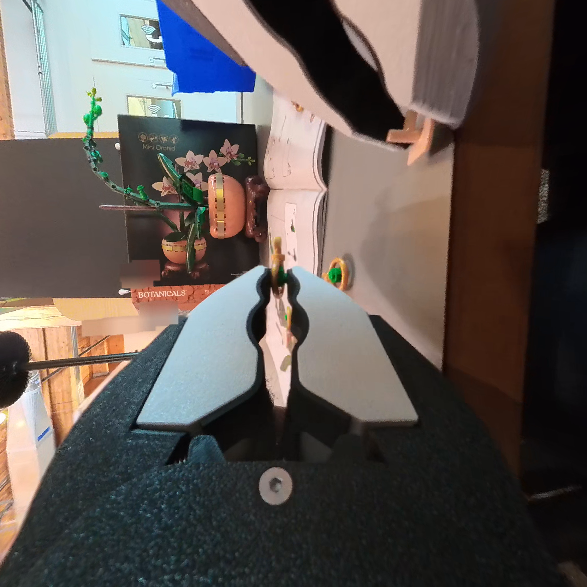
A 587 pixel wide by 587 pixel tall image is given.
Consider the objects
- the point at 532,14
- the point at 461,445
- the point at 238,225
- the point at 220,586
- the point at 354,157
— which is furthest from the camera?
the point at 238,225

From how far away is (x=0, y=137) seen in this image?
3255 millimetres

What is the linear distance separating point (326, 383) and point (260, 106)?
42.7 cm

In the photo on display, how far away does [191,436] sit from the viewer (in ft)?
0.202

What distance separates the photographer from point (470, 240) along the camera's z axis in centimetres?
8.9

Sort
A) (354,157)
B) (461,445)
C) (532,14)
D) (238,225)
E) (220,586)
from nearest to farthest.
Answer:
(220,586)
(461,445)
(532,14)
(354,157)
(238,225)

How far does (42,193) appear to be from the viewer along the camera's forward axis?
490 millimetres

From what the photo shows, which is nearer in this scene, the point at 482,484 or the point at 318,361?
the point at 482,484

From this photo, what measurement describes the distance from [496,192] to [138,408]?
0.115m

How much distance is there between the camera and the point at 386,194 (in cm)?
11.6

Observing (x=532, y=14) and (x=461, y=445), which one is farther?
(x=532, y=14)

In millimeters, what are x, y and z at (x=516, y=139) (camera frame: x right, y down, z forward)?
(66, -46, 88)

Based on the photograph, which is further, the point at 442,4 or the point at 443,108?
the point at 443,108

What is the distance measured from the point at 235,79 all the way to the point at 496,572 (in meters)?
0.439

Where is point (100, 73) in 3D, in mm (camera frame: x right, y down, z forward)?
(-2847, -3230, 3944)

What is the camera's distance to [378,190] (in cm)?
12.1

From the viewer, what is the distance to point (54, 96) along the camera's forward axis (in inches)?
148.45

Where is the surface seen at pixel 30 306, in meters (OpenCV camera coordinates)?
(-2.465, 0.119, 2.504)

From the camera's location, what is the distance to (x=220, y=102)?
4.406 m

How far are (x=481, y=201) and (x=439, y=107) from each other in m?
0.032

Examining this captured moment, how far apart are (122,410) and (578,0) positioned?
162 mm

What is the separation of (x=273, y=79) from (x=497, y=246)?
0.285 ft

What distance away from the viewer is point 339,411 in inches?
2.63
